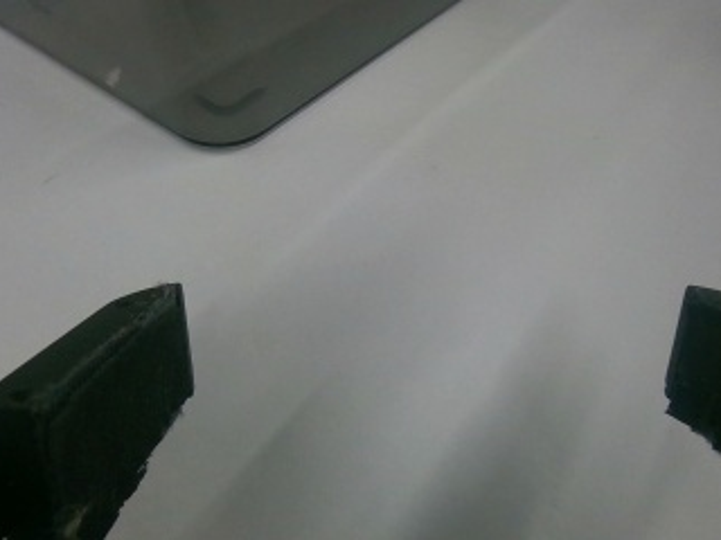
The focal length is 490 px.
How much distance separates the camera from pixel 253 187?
0.167 metres

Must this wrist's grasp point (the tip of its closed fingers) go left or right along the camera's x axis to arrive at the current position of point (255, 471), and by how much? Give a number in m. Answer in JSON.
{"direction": "left", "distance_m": 0.040}

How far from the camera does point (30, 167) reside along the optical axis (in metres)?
0.168

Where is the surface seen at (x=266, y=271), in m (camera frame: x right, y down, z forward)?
(-0.028, 0.000, 0.147)

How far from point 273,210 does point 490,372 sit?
8.5cm

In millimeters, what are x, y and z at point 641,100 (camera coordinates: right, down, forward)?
(125, -76, 210)

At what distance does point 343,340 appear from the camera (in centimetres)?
13.5

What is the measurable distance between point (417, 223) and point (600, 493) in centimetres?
9.2

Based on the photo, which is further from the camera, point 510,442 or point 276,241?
point 276,241

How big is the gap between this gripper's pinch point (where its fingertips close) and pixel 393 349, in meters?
0.028

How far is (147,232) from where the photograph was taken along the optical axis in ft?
0.504

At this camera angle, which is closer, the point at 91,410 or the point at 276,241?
the point at 91,410

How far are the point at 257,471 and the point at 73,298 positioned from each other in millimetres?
73

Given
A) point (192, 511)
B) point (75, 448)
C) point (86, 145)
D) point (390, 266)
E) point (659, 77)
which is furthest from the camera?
point (659, 77)

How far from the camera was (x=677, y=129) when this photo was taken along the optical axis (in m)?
0.198

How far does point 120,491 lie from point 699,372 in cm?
8.5

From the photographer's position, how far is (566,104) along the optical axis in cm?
20.5

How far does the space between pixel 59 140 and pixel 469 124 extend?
0.151m

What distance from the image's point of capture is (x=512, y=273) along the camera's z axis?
15.1 cm

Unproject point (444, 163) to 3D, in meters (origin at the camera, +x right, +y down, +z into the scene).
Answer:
(0.031, -0.039, 0.179)

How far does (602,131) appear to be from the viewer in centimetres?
19.5

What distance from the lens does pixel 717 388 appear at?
6.3 centimetres

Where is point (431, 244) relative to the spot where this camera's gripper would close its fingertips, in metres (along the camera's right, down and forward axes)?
(0.007, -0.015, 0.044)

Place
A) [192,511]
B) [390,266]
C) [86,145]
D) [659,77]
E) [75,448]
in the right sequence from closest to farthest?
[75,448], [192,511], [390,266], [86,145], [659,77]

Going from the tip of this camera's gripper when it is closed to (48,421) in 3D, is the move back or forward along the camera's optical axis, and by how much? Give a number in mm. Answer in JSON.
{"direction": "back", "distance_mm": 54}

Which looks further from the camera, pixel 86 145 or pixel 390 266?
pixel 86 145

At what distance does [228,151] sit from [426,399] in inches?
4.39
